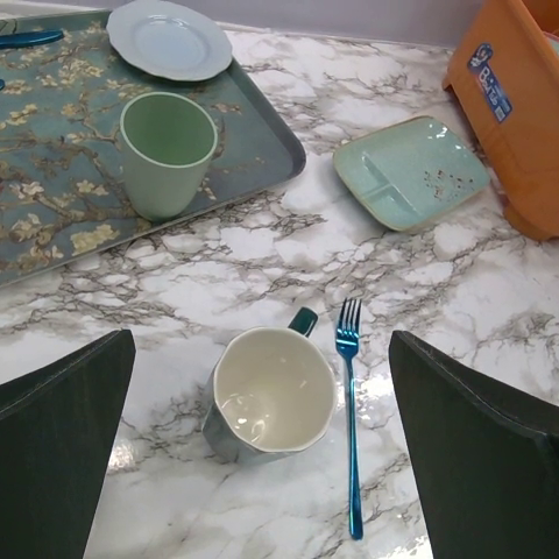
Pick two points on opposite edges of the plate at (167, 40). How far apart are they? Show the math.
Real size ≈ 14.8 cm
Edge pixels: (108, 25), (231, 56)
Size in the image = sqrt((231 - 108)^2 + (56 - 25)^2) = 127 px
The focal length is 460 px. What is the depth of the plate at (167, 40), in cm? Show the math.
Distance = focal length * real size / size in the image = 460 * 14.8 / 127 = 53.6 cm
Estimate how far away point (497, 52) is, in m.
0.592
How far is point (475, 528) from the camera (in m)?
0.086
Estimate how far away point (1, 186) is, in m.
0.418
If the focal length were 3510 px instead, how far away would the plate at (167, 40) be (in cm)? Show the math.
Distance = focal length * real size / size in the image = 3510 * 14.8 / 127 = 409.0 cm
